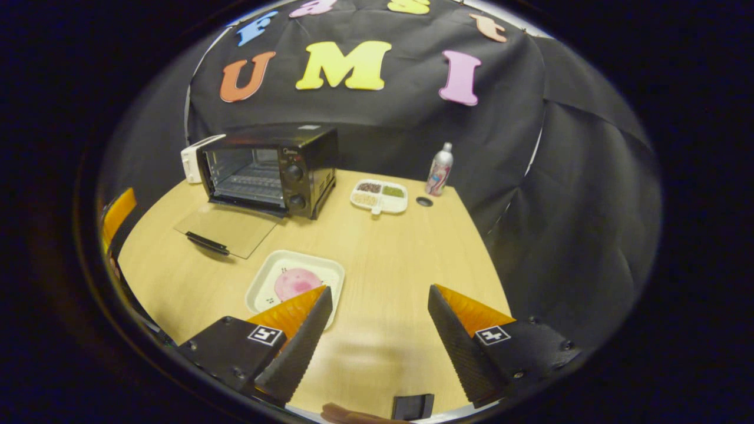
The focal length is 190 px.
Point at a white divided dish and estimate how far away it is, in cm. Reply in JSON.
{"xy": [373, 201], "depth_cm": 50.9}
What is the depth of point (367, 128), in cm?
63.3
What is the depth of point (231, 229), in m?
0.357
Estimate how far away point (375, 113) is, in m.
0.593
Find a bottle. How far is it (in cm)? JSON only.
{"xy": [443, 158], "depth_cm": 51.8}
